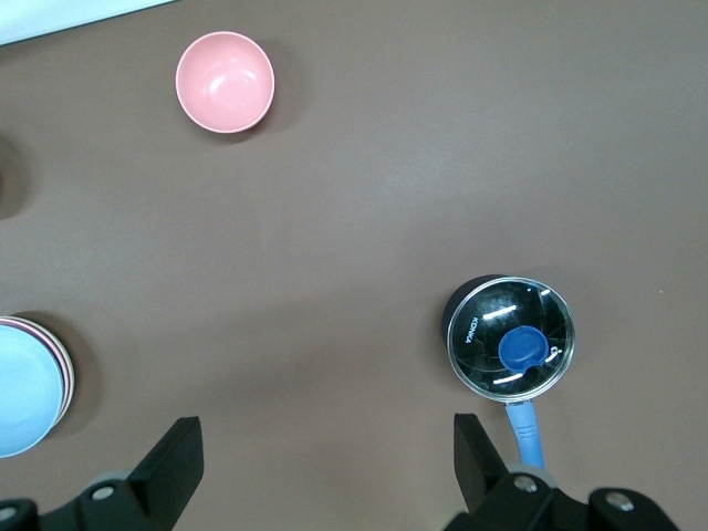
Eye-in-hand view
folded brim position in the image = folded brim not found
pixel of the blue plate = column 22, row 382
